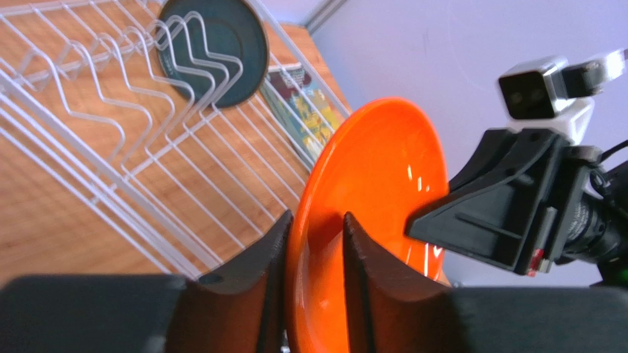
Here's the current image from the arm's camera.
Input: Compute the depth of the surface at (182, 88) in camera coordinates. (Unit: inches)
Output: 16.0
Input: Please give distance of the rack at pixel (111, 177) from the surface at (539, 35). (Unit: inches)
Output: 27.4
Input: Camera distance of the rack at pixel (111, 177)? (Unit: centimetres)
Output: 29.7
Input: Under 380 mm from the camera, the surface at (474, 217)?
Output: yes
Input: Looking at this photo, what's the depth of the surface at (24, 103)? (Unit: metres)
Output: 0.277
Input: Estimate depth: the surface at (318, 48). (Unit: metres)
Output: 0.775
